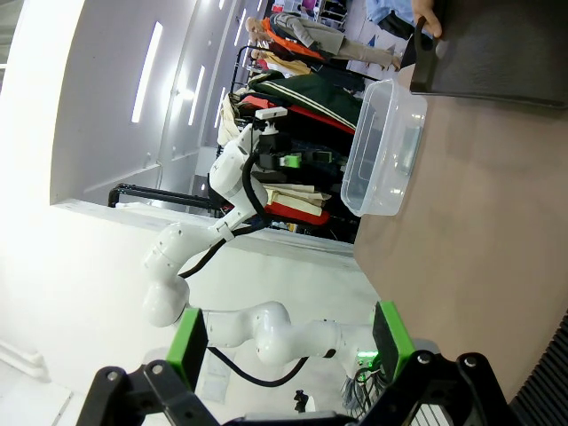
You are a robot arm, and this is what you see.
The box seen at (x=382, y=151) — depth? 0.66 m.
Point (x=245, y=303) — depth? 2.03 m.
Point (x=269, y=289) — depth? 2.01 m.
Point (x=35, y=332) — depth? 2.04 m.
Point (x=117, y=195) — depth? 2.12 m.
Point (x=340, y=39) — depth? 2.81 m.
what depth is point (x=259, y=103) at 1.77 m.
